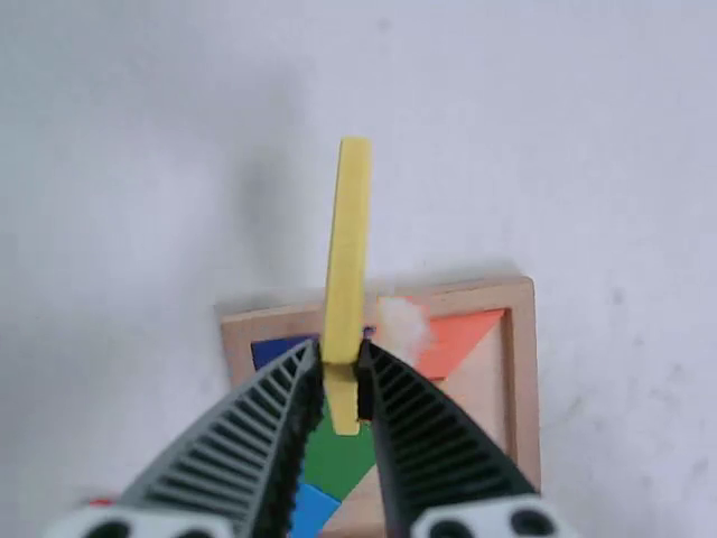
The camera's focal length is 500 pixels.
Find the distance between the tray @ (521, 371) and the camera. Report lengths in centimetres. 21.1
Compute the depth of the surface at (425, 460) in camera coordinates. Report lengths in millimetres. 89
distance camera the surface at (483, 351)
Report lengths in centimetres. 21.0
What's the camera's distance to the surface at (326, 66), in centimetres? 18.4
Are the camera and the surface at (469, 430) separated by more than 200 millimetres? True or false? false
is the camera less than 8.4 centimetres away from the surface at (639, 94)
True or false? false
